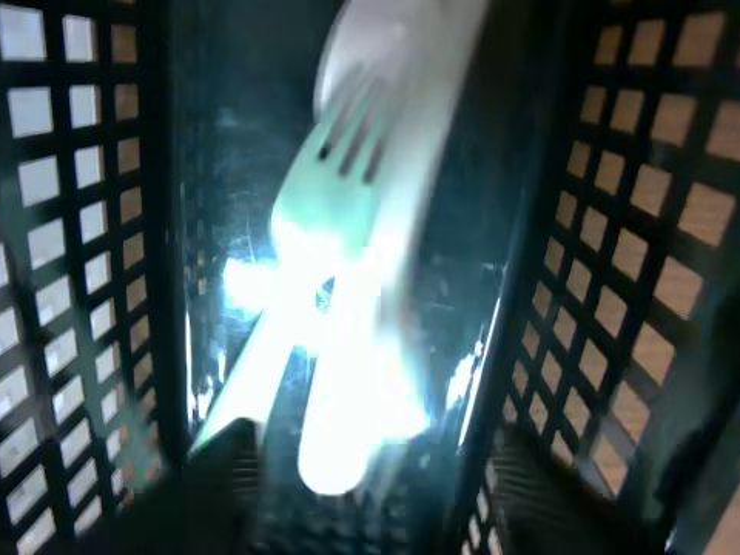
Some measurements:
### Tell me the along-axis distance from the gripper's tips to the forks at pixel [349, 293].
4.1 cm

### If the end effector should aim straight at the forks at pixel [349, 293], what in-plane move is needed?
left by 0.7 cm, then up by 1.5 cm

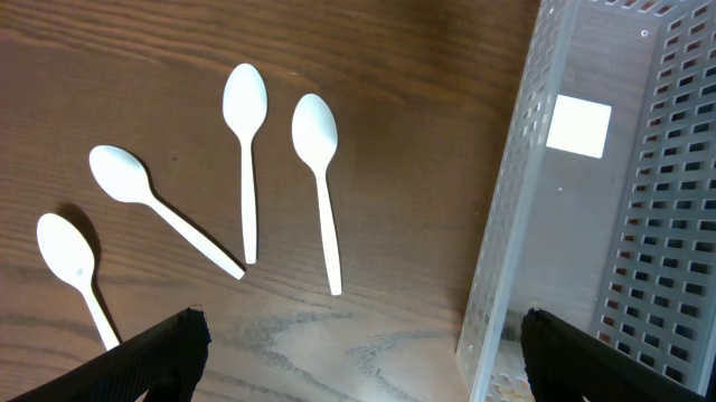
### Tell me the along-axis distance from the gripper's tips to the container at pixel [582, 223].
19.1 cm

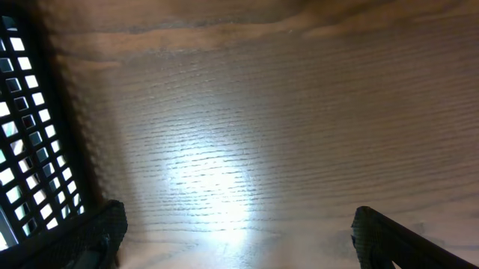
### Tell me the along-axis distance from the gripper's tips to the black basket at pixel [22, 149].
6.6 cm

